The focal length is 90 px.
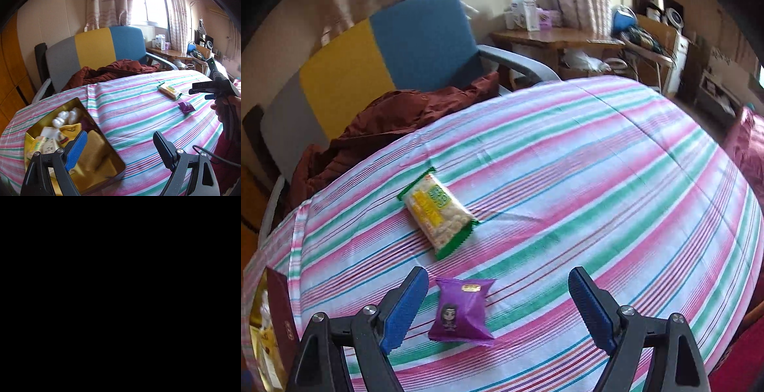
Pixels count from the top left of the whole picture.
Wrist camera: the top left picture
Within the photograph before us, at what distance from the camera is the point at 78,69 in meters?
0.832

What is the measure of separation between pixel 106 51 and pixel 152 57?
49.2 centimetres

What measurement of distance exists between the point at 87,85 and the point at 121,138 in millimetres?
351

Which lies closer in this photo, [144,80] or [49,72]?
[144,80]

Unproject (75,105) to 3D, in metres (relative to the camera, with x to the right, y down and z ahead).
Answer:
(-0.165, 0.001, 0.314)

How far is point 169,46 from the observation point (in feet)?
3.708

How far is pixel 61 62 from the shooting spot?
745mm

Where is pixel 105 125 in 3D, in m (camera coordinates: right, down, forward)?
(-0.042, 0.059, 0.273)

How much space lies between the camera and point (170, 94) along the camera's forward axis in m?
0.341

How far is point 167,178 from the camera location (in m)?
0.138

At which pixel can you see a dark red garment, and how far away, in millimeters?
(114, 72), 556 millimeters

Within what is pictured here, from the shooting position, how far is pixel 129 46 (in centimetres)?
84.5

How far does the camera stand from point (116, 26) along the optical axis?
0.795 m

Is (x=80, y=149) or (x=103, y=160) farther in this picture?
(x=103, y=160)

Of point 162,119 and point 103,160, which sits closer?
point 103,160

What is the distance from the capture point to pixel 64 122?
26.5 centimetres

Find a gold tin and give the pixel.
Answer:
[114,157]

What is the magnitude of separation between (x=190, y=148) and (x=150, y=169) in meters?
0.127

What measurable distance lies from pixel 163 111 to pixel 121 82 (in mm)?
255
